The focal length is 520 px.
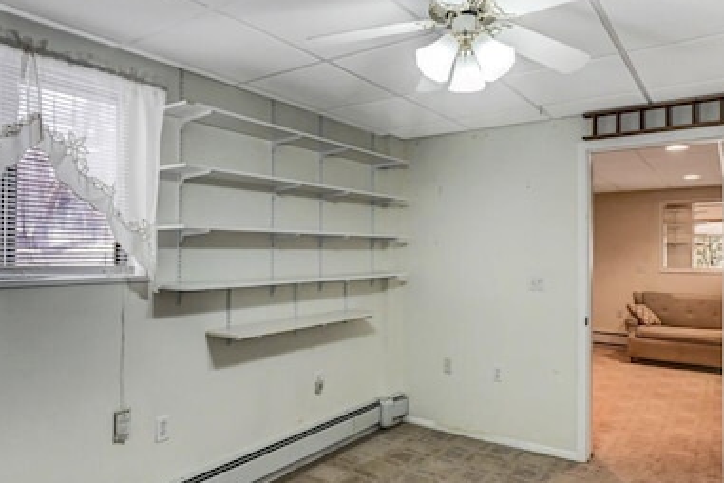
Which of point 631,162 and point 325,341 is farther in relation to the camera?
point 631,162

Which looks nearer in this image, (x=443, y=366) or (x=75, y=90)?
(x=75, y=90)

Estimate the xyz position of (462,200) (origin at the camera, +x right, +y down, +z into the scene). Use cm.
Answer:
(80, -31, 395)

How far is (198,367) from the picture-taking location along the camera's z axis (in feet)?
9.44

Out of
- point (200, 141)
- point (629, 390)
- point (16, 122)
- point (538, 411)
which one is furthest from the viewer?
point (629, 390)

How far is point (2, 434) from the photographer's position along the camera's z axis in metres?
2.21

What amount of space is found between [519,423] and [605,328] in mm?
4683

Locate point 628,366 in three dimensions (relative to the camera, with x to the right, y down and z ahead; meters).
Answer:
(3.32, 1.55, 6.08)

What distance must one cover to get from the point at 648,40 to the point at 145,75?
2.32 m

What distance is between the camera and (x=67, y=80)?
93.7 inches

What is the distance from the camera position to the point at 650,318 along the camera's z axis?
6431mm

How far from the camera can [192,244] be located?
9.48 ft

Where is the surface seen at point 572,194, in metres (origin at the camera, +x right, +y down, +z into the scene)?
(1.46, -0.32, 3.43)

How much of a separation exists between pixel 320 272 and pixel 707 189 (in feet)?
20.1

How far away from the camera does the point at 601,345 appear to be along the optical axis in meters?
7.41

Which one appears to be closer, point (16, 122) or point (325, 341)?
point (16, 122)

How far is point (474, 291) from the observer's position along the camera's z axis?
12.7 feet

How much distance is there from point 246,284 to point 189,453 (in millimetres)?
928

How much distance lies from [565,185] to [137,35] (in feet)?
8.66

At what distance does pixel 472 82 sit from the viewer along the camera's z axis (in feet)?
6.37

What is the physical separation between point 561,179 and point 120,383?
9.46ft

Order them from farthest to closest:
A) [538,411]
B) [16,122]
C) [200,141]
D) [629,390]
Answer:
[629,390]
[538,411]
[200,141]
[16,122]

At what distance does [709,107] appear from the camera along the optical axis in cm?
292
